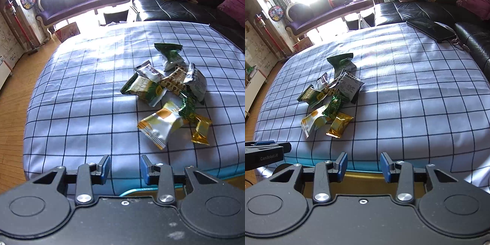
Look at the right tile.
(1) From where this photo was taken, how far away is the gold packet at (339, 125) in centimeters?
Solution: about 24.2cm
(2) What's the z-distance of the gold tray at (362, 176) from the camera in centimeters?
Solution: about 21.1cm
(3) Is the surface at (409, 61) more remote from the camera than the surface at (392, 8)? True or false?
Solution: false
(4) What distance separates the surface at (462, 54) from the camera in centimeters?
Solution: about 25.9cm
